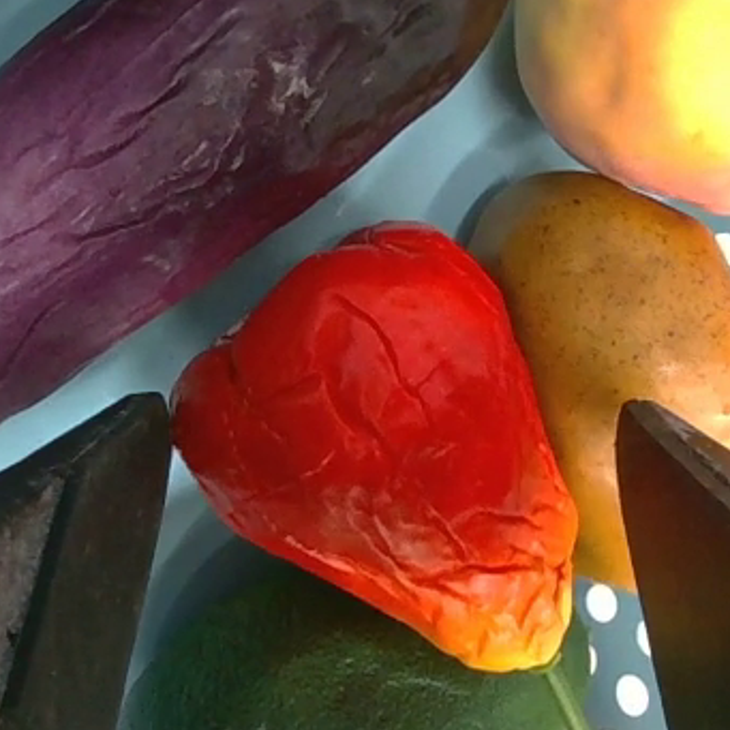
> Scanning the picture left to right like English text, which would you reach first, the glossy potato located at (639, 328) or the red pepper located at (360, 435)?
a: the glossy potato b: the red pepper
b
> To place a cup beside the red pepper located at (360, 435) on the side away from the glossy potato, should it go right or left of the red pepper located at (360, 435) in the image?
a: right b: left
b
